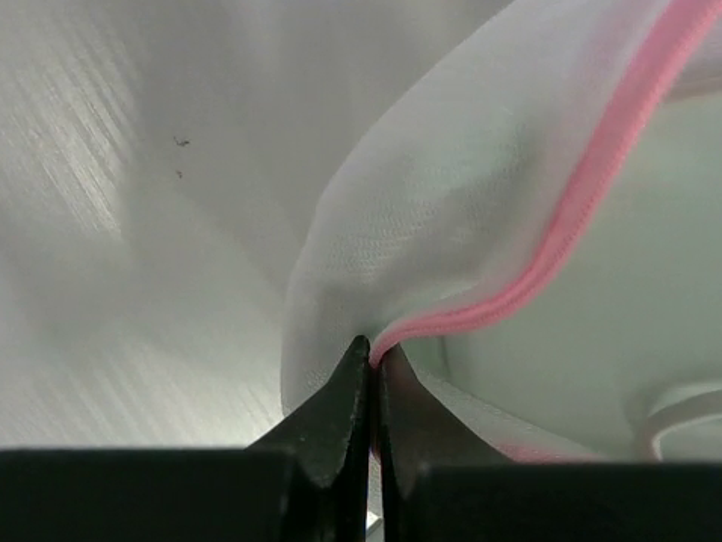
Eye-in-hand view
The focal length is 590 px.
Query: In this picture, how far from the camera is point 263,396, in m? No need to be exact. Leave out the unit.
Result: 0.19
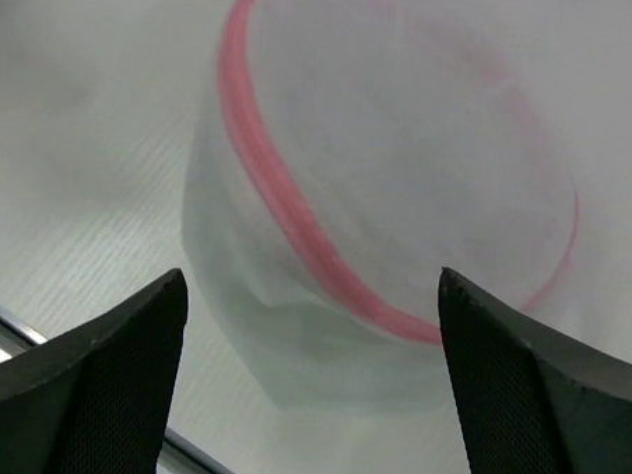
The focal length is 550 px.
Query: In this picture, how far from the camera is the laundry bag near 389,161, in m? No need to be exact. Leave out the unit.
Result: 0.27
